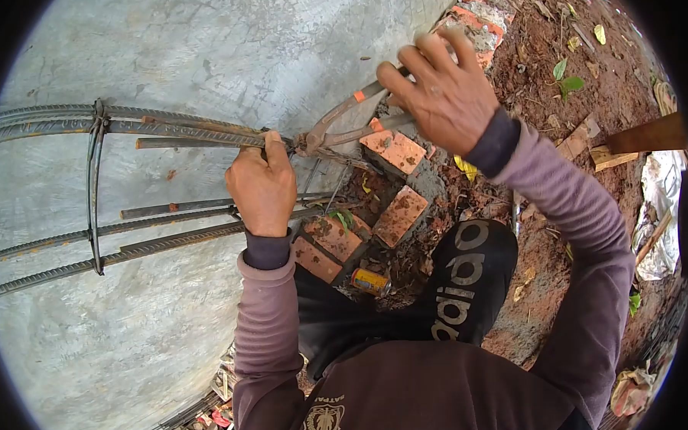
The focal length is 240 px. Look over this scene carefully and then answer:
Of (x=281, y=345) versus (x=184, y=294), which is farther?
(x=184, y=294)

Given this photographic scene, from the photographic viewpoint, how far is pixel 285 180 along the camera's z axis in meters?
0.232

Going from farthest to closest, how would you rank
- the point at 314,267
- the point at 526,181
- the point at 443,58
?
the point at 314,267
the point at 526,181
the point at 443,58

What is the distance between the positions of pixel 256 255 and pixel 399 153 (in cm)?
45.2

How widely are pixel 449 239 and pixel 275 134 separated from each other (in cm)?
29.1

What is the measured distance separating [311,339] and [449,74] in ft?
1.746

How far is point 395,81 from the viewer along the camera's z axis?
0.189m

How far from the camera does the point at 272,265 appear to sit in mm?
233

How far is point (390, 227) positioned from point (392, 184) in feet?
0.484

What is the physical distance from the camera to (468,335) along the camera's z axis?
1.029ft

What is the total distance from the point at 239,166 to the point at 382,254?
23.92 inches

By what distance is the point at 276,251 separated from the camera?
9.21 inches

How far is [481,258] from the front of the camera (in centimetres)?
28.1

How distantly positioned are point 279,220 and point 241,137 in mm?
94

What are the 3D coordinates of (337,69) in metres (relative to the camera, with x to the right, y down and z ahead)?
(-0.010, -0.249, 0.347)

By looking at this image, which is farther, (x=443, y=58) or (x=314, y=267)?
(x=314, y=267)

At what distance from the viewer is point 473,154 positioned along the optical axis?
0.644 ft

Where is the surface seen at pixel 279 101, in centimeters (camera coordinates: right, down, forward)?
(-9.2, -16.4, 30.1)

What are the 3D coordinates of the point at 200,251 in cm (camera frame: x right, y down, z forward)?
(-26.1, 6.4, 36.9)

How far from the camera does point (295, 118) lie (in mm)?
357

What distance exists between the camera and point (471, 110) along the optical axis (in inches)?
6.72

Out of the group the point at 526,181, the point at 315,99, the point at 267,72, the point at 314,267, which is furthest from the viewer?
the point at 314,267

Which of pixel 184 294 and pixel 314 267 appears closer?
pixel 184 294
